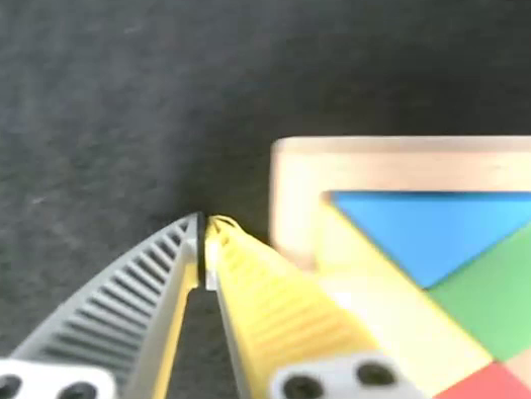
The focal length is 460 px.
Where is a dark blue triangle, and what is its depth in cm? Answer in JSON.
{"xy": [430, 231], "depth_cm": 11.4}
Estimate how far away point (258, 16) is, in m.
0.110
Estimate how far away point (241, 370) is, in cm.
8.3
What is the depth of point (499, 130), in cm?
11.8
